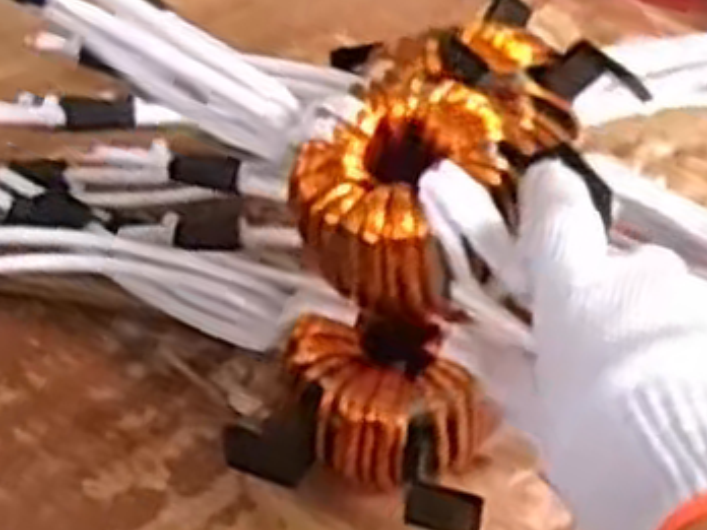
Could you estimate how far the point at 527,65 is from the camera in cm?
60.4

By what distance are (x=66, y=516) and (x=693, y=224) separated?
27.1cm

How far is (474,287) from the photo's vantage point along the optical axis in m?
0.531

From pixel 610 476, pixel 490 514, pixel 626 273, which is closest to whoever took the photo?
pixel 610 476

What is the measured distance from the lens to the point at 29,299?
2.164 ft

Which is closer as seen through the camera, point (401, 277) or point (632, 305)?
point (632, 305)

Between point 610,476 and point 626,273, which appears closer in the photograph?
point 610,476

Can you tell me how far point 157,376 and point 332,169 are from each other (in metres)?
0.155

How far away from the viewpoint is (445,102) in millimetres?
539

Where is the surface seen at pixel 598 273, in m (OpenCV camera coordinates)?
(0.077, 0.003, 0.476)

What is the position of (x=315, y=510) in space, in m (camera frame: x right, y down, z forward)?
(-0.015, 0.098, 0.573)

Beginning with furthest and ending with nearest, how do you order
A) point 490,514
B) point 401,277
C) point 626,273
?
1. point 490,514
2. point 401,277
3. point 626,273

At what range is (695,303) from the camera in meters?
0.463

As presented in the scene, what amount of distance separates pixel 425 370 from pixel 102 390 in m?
0.153

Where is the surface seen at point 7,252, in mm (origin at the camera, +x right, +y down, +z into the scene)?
(-154, -6, 630)

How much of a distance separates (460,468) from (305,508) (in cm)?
6.5

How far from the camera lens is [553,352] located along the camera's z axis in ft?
1.517

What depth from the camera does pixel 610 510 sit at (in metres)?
0.422

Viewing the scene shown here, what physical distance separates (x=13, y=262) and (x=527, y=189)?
0.237 metres

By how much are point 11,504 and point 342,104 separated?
0.209 m

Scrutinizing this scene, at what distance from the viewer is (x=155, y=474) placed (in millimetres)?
587

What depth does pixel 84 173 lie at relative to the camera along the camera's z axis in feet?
2.404
